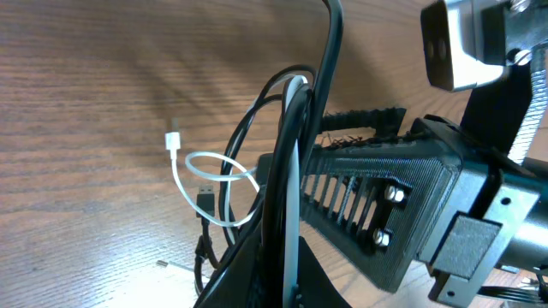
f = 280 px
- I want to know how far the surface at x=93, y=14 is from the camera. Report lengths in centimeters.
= 24.9
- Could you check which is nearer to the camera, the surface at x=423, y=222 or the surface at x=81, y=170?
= surface at x=423, y=222
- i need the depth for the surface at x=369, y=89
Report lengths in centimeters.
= 43.8
